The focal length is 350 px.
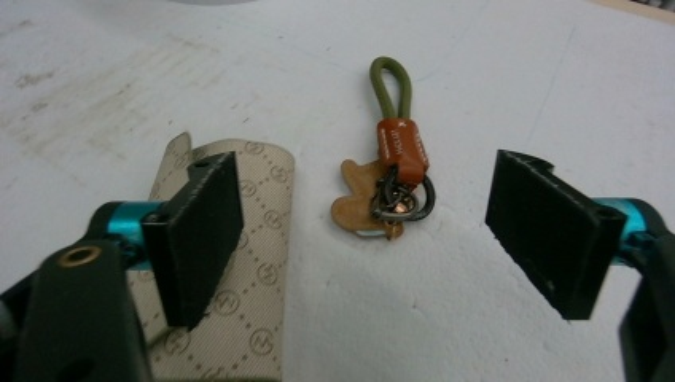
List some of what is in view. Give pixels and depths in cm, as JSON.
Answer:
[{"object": "patterned pouch", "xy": [255, 239], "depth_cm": 13.6}]

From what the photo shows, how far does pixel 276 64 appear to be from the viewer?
0.238 meters

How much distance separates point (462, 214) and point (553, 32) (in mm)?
201

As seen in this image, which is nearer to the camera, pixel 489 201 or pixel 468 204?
pixel 489 201

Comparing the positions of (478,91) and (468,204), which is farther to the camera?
(478,91)

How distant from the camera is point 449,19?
27.8 cm

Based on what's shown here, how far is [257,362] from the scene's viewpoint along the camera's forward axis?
0.370ft

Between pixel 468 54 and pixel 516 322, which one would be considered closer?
pixel 516 322

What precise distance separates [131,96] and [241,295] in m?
0.162

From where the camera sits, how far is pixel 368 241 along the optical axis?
0.538ft

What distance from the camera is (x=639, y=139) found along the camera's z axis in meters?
0.209

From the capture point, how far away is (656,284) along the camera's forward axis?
6.2cm

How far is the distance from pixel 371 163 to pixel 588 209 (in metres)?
0.117

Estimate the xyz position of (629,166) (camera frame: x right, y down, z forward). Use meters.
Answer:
(0.167, -0.014, 0.196)

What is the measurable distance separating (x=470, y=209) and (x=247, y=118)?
136mm

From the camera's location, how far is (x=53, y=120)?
0.200 metres

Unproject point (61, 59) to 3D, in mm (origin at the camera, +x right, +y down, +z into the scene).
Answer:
(-187, -89, 233)

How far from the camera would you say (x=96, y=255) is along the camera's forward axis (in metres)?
0.065
